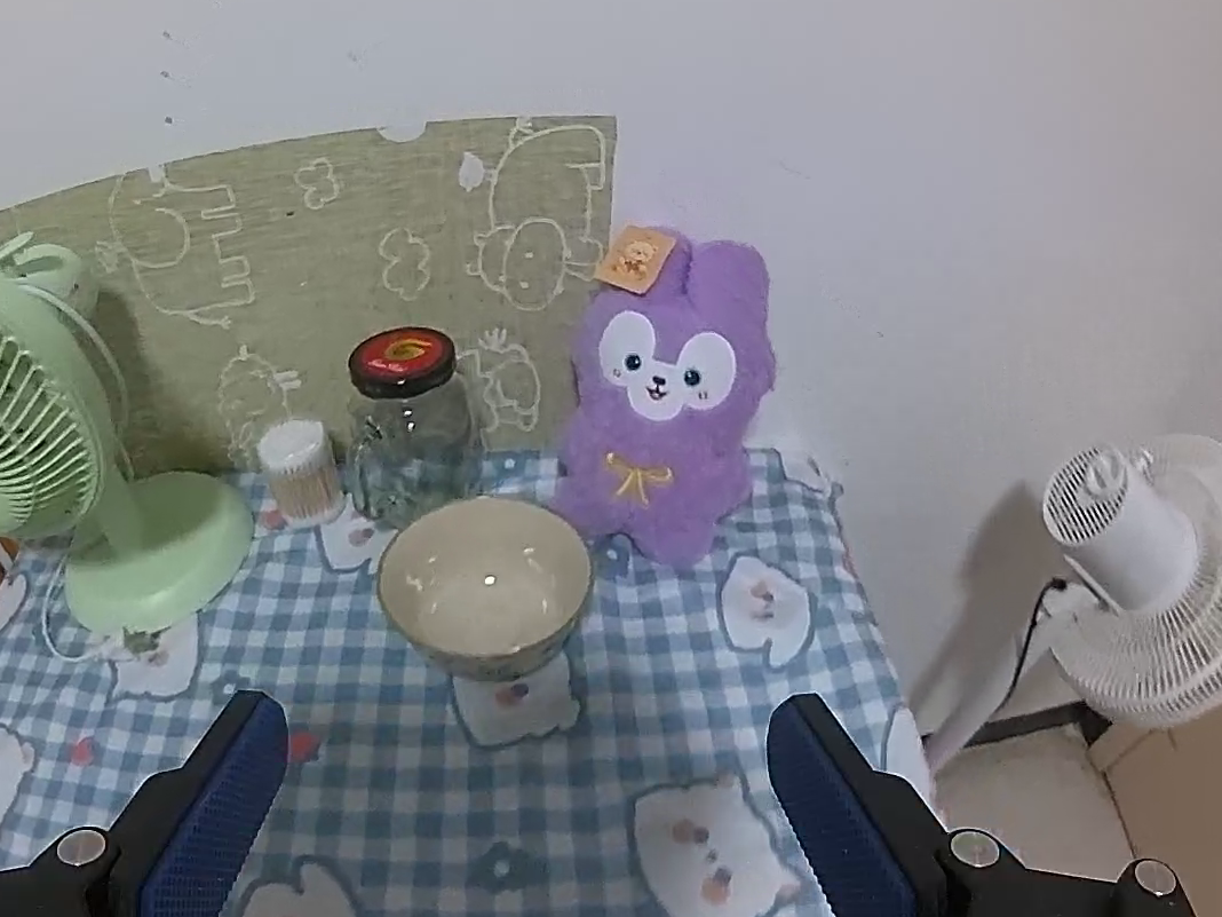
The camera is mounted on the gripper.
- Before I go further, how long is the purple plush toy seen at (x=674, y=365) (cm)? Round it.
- 21cm.
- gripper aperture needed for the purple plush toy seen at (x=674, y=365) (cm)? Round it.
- 12cm.
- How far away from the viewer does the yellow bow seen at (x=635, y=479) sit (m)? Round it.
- 0.46m.
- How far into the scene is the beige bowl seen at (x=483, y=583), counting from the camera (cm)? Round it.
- 45cm.
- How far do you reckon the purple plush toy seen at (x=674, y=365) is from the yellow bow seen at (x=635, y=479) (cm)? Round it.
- 8cm.
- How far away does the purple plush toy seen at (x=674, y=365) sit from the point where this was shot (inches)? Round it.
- 17in.
